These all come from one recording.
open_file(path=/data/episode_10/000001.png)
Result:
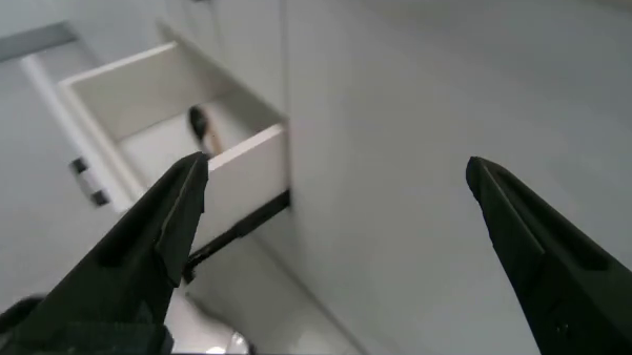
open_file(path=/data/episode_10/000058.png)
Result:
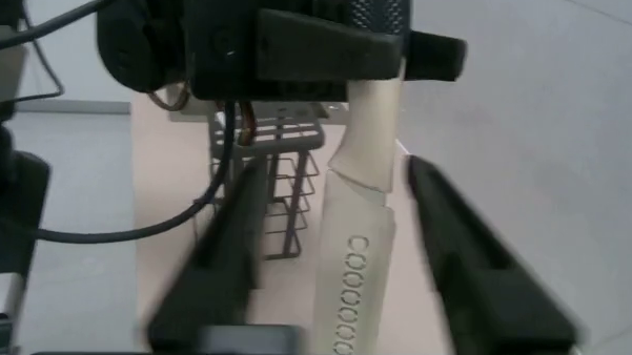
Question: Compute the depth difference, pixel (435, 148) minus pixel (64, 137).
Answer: About -971 mm

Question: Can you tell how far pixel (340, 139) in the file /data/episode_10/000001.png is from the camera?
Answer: About 386 mm

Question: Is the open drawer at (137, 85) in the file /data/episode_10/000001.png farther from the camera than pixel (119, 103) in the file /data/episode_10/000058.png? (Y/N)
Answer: N

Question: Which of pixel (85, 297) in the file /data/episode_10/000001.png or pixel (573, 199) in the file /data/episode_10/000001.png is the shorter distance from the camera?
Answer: Pixel (85, 297) in the file /data/episode_10/000001.png

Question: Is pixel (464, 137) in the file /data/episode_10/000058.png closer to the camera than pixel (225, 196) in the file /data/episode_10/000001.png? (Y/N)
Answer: N

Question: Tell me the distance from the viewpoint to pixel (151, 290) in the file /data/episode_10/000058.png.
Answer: About 446 mm

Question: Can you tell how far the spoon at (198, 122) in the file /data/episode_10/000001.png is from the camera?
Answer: About 660 mm

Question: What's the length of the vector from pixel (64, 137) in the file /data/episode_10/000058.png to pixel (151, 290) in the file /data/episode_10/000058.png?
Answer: About 1724 mm

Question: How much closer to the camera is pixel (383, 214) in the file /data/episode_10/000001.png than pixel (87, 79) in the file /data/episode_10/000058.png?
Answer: 1292 mm

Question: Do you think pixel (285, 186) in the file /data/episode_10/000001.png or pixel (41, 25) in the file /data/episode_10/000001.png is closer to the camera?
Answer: Pixel (285, 186) in the file /data/episode_10/000001.png

